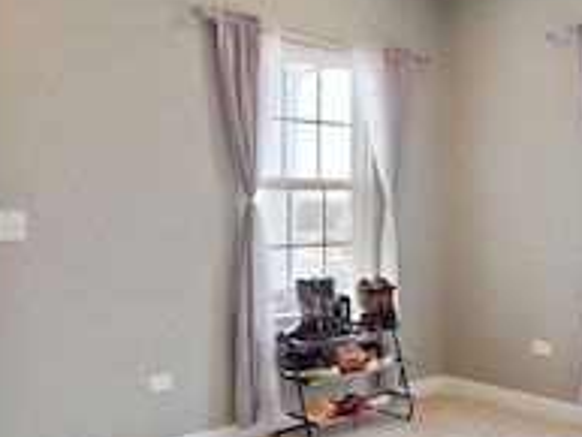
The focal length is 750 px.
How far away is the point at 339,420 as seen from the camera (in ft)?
13.4

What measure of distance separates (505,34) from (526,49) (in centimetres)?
19

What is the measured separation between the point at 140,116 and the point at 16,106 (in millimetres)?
553

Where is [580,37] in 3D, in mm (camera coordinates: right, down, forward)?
(1597, -991, 3971)

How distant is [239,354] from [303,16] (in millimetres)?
1853

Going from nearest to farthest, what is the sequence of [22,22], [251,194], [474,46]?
1. [22,22]
2. [251,194]
3. [474,46]

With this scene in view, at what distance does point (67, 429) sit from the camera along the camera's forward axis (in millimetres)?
3360

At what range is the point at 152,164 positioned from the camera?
3597mm

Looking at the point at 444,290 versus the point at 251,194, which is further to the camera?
the point at 444,290

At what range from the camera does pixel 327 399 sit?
4.36 meters

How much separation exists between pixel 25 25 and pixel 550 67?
2.79 metres

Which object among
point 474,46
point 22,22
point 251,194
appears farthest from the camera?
point 474,46

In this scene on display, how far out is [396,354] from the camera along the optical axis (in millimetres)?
4391

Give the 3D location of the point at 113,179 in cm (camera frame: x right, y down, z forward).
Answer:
(-78, -18, 348)

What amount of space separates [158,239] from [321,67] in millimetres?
1442

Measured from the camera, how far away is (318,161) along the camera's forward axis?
14.2ft

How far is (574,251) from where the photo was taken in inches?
162

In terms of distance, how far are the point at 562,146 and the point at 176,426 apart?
257cm

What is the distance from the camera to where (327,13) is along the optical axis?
4.24 metres

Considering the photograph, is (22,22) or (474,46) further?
(474,46)

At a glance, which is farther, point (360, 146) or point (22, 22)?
point (360, 146)

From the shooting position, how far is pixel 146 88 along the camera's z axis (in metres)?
3.57

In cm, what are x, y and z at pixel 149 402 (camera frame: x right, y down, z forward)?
(-64, 85, 360)
